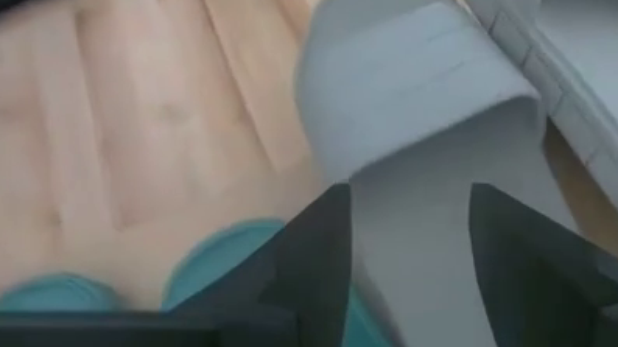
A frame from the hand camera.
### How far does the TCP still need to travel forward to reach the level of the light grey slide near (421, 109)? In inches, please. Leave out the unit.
3.6

